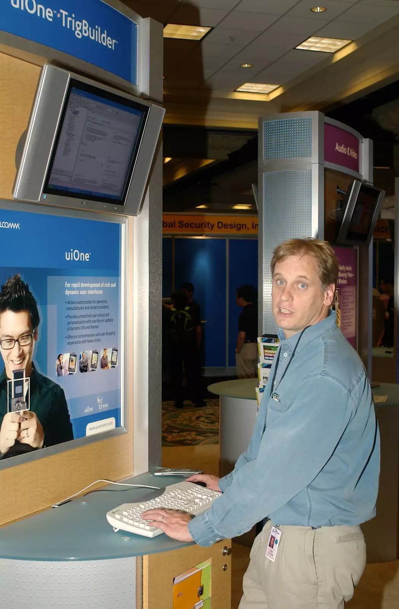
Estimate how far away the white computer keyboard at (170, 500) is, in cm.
198.0
